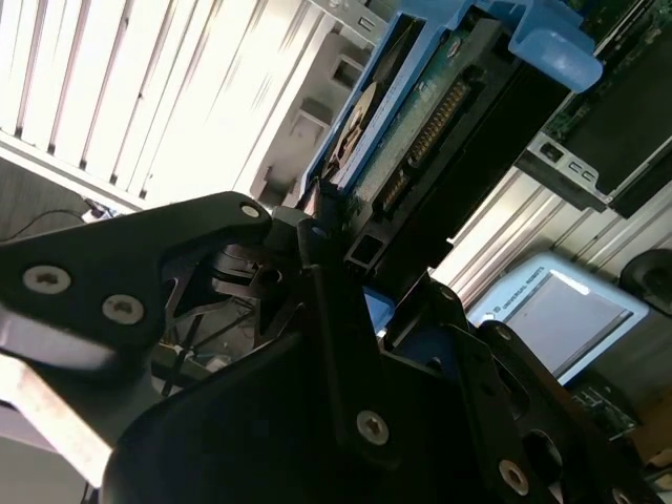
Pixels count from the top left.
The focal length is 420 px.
<question>Report the point-to-point distance between the point at (x=243, y=170) and the point at (x=246, y=337). (in m)</question>
<answer>1.338</answer>
<question>Quick one: the point at (x=620, y=318) nearer the lens than the point at (x=246, y=337)?</question>
<answer>Yes</answer>
<question>Tell me the distance from the viewpoint to the point at (x=291, y=60). (in m)</question>
<answer>0.461</answer>
<question>I want to know how far the point at (x=517, y=365) is from the camera. (in m)</question>
<answer>0.110</answer>
<question>What's the distance to the point at (x=243, y=170) from the camera position? (in m)</question>
<answer>0.533</answer>
